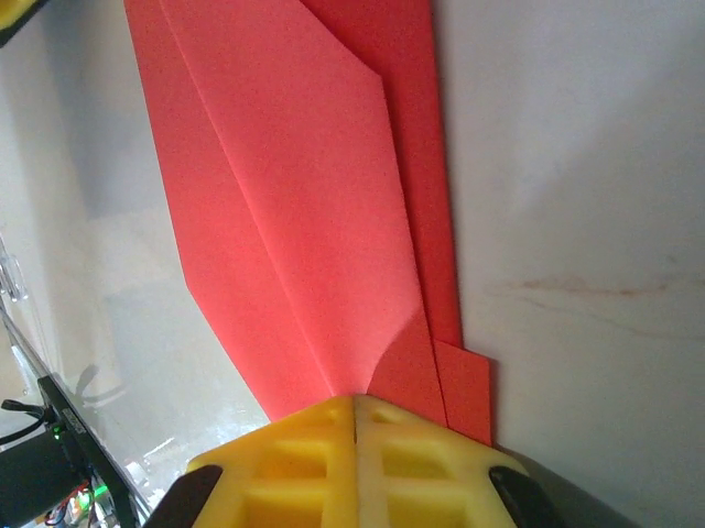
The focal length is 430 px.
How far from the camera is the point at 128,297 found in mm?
184

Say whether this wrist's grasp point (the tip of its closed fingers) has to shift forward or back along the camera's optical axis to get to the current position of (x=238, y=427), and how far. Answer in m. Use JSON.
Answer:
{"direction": "forward", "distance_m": 0.048}

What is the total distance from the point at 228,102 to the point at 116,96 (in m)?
0.07

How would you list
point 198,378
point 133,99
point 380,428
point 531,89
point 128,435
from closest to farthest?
point 531,89
point 380,428
point 133,99
point 198,378
point 128,435

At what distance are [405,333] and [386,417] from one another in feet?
0.06

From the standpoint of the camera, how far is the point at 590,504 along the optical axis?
63mm

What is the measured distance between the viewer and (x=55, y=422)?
0.40 meters

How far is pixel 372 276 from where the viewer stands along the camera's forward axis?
7.7 centimetres

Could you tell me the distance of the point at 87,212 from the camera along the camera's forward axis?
0.628 ft

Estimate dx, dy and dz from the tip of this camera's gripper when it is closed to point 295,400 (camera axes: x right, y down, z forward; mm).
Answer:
(-15, 2, 17)

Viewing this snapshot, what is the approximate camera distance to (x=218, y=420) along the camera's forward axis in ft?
0.50

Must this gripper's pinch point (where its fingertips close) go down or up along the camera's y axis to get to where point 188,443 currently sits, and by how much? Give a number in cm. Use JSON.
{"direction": "down", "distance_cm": 4.3}

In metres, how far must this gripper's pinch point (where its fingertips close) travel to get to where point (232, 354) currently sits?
0.05

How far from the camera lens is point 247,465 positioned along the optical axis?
0.06m

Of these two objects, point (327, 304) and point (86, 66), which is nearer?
point (327, 304)

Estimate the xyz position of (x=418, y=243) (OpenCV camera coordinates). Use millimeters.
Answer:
(11, -3, 69)

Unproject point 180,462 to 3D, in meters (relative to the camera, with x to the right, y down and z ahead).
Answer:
(-0.080, 0.093, 0.201)

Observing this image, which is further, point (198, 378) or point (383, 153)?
point (198, 378)

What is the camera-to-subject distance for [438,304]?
2.75 inches

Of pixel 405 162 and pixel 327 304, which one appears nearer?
pixel 405 162

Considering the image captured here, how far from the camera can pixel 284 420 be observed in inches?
3.09

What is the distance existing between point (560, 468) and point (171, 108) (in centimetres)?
11.5

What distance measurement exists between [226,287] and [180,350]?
0.182 ft

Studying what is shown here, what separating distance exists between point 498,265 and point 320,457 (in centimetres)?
4.3

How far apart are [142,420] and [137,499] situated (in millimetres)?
118

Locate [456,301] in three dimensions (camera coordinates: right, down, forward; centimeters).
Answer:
(1.7, 0.6, 6.9)

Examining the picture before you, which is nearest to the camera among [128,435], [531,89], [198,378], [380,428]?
[531,89]
